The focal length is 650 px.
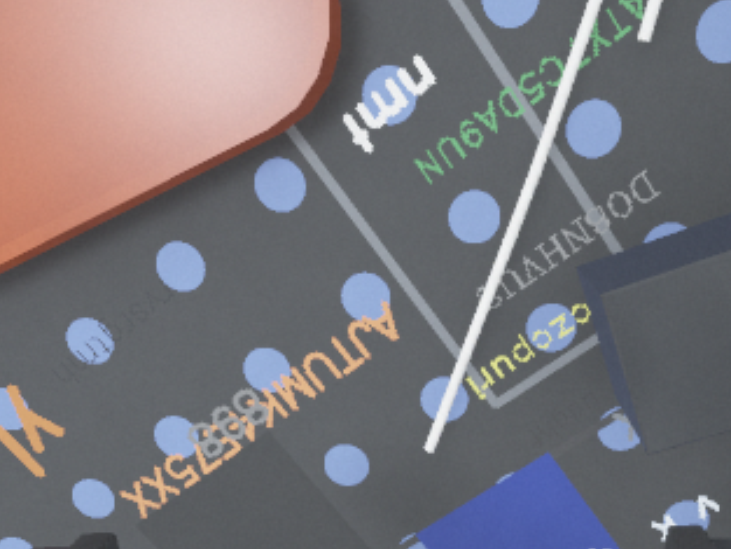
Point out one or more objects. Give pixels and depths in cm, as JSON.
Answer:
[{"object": "tray", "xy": [1, 22], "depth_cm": 18.3}]

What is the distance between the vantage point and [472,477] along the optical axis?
0.183 meters

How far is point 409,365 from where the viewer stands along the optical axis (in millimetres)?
181

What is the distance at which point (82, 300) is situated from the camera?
0.640 ft

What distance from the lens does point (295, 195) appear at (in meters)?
0.180

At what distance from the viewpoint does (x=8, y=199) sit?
0.190 meters

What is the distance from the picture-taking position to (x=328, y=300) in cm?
18.3

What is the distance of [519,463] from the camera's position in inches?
7.09

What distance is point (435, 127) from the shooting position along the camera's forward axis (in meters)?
0.170
